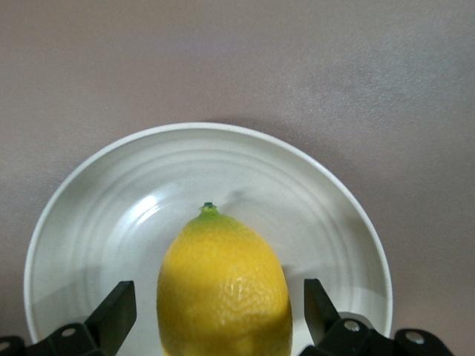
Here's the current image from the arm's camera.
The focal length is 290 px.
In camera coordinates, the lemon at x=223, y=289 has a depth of 115 mm.
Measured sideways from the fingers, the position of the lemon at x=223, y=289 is 4 mm right.
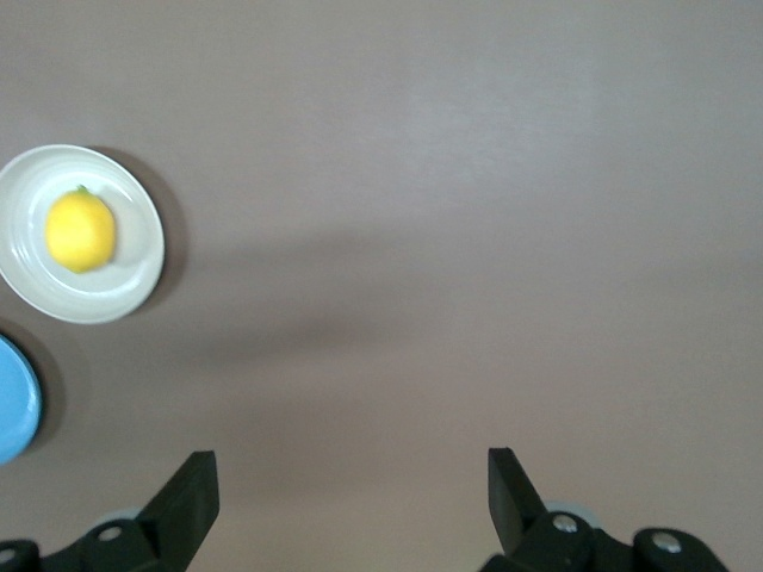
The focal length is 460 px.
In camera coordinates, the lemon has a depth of 472 mm.
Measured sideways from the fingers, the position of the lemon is 300 mm left.
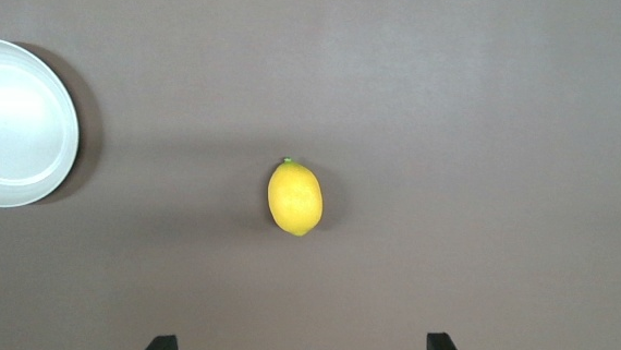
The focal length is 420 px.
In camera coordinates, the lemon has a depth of 481 mm.
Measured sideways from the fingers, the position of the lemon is 28 mm left.
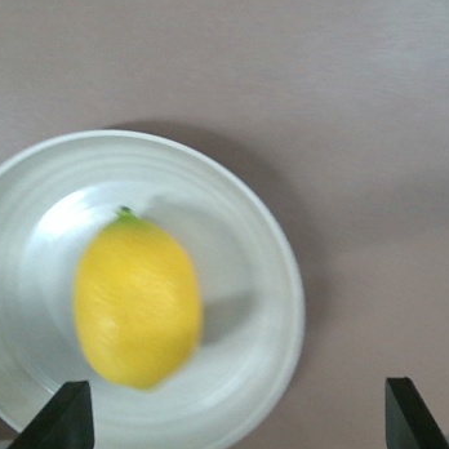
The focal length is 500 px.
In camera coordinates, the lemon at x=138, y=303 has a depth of 233 mm.
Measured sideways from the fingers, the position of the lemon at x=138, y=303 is 51 mm left.
